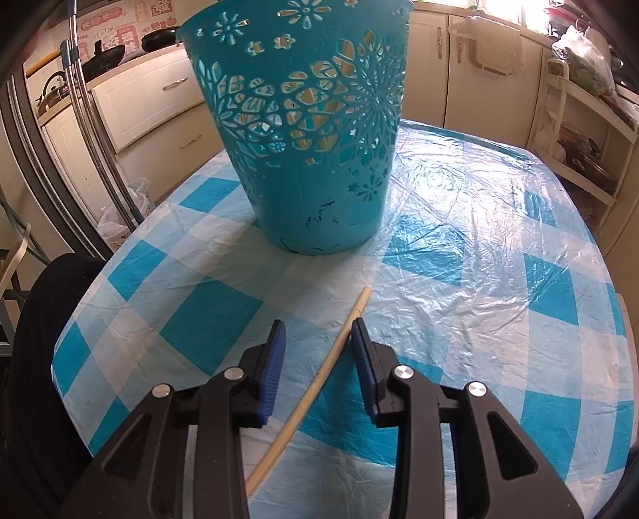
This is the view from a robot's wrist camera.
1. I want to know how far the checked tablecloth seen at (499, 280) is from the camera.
14.1 centimeters
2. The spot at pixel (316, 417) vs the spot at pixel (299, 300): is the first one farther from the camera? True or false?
false
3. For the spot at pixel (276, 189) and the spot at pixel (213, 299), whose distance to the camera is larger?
the spot at pixel (213, 299)
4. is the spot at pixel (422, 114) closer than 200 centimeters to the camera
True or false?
true
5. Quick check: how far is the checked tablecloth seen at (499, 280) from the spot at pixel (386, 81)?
14.7 centimeters
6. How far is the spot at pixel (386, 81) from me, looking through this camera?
9.1 centimeters
